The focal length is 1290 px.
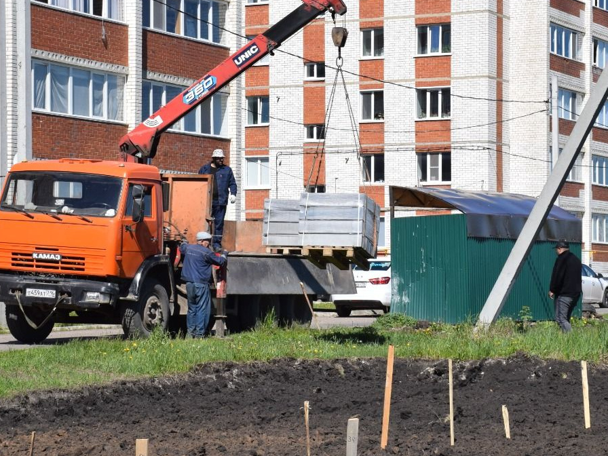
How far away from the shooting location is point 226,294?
20.0m

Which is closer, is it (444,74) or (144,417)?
(144,417)

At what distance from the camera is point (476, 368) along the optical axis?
51.6 feet

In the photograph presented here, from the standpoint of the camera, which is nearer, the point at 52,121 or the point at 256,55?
the point at 256,55

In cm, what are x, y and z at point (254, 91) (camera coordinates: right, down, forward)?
(-207, -576, 5418)

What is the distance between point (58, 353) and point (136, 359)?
4.40 feet

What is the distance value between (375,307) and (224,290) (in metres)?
11.4

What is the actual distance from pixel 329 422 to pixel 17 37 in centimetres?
1665

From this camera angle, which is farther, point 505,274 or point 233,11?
point 233,11

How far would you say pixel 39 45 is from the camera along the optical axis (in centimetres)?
2938

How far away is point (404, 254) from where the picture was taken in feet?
82.5

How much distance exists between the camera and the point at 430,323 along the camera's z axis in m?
23.2

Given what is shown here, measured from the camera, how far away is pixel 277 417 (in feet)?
38.8

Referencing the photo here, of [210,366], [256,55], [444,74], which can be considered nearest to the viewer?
[210,366]

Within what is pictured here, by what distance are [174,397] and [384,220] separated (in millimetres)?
38671

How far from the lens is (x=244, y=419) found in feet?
38.3

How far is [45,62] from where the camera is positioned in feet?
97.6

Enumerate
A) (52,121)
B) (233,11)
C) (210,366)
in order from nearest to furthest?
1. (210,366)
2. (52,121)
3. (233,11)

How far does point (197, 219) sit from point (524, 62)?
33.6 m

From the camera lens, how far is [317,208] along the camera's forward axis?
17.6 metres

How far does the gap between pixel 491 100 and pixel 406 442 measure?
4061 cm

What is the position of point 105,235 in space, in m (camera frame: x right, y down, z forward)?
(-2.82, 0.11, 18.27)

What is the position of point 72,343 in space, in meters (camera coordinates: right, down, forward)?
(-3.19, 1.59, 17.72)
